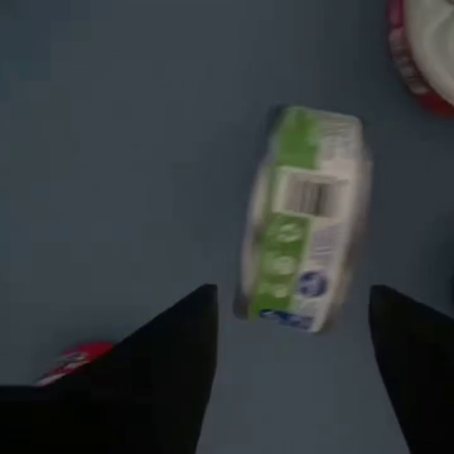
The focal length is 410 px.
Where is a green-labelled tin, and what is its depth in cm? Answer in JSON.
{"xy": [303, 237], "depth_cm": 11.1}
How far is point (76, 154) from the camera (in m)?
0.209
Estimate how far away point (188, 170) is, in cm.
20.7
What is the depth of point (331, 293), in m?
0.115
